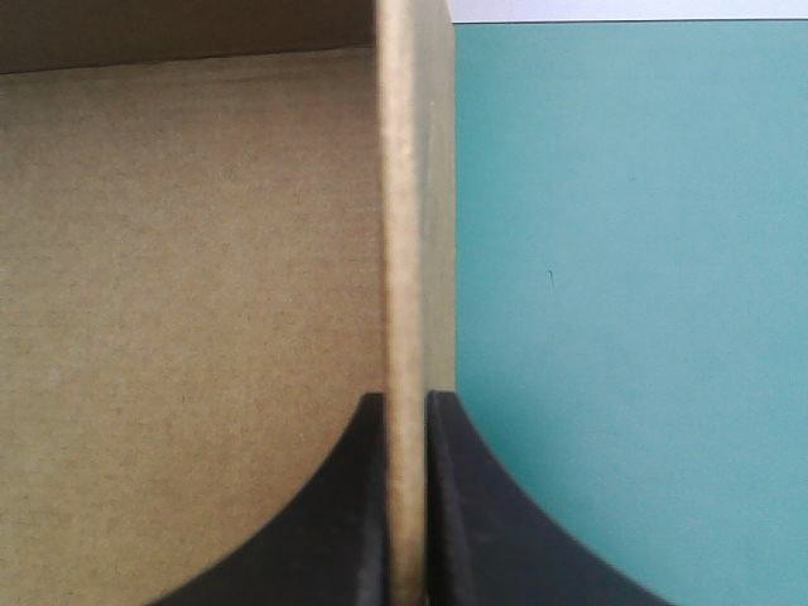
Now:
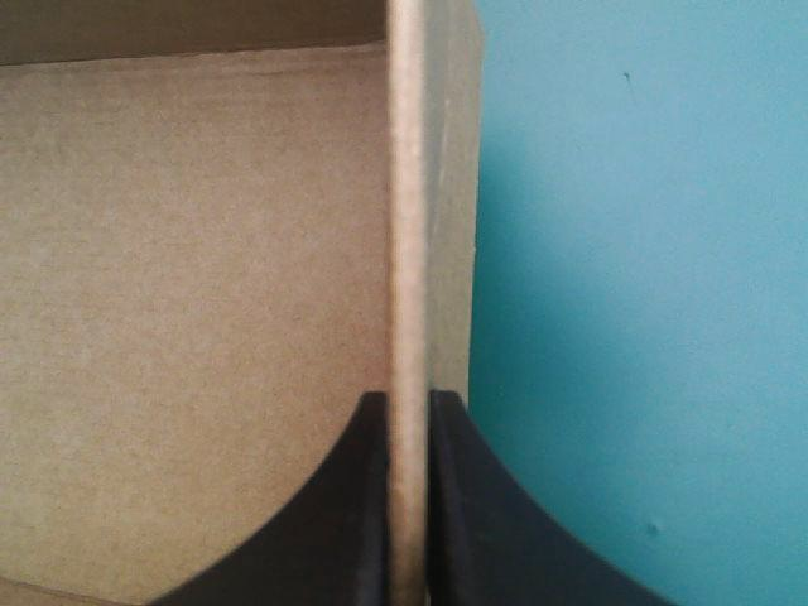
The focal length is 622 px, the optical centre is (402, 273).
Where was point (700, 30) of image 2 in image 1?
[591, 253]
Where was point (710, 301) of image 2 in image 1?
[588, 403]
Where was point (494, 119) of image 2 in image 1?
[474, 285]
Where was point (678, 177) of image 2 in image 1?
[574, 329]
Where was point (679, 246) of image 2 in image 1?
[573, 369]
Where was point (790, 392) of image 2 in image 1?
[632, 463]
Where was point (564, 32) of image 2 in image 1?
[518, 244]
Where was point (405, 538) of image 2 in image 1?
moved
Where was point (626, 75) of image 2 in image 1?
[550, 271]
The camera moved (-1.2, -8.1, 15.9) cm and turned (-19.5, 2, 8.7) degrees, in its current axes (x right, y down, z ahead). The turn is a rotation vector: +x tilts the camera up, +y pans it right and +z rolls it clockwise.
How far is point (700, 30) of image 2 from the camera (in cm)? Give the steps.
Match in image 1: (591, 253)
Lens distortion: small
Without the rotation = (591, 253) rotated by (19.5, -2, -8.7) degrees = (559, 2)
Shift in x = 559 - 700 = -141 px
Pixels from centre = 559 - 402 = 157 px
Depth = (focal length · move right - pixels from centre · move ahead) / shift = (622 · (-1.2) - 157 · 15.9) / (-141) = (-746.4 - 2496.3) / (-141) = -3242.7 / (-141) = 23.0 cm
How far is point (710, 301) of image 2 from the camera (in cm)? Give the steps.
Match in image 1: (588, 403)
Lens distortion: small
Without the rotation = (588, 403) rotated by (19.5, -2, -8.7) degrees = (565, 162)
Shift in x = 565 - 710 = -145 px
Pixels from centre = 565 - 402 = 163 px
Depth = (focal length · move right - pixels from centre · move ahead) / shift = (622 · (-1.2) - 163 · 15.9) / (-145) = (-746.4 - 2591.7) / (-145) = -3338.1 / (-145) = 23.0 cm
